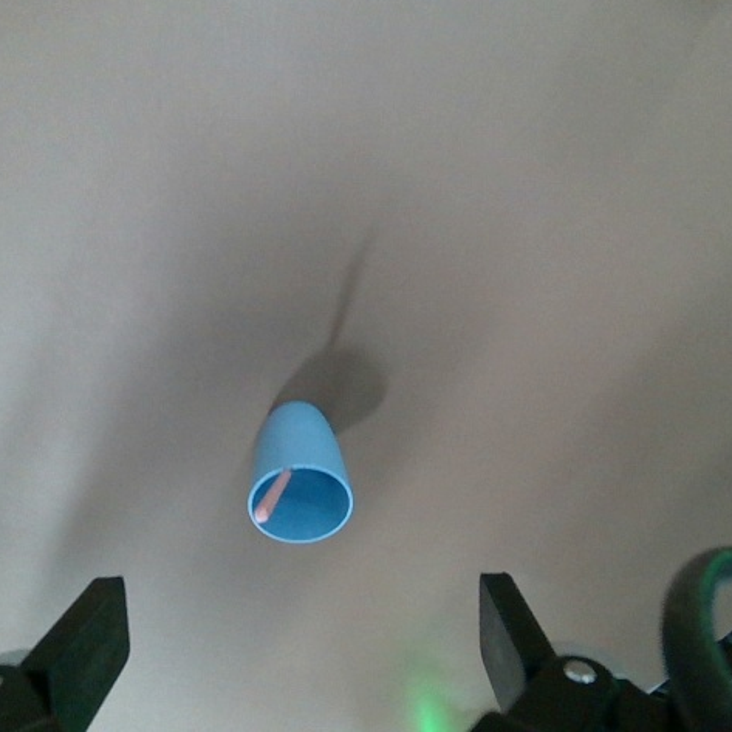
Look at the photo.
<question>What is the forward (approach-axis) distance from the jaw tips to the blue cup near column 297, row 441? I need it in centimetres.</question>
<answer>28.6 cm</answer>
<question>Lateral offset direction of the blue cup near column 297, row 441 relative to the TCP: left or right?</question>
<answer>Left</answer>
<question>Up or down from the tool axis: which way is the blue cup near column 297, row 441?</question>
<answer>Down</answer>
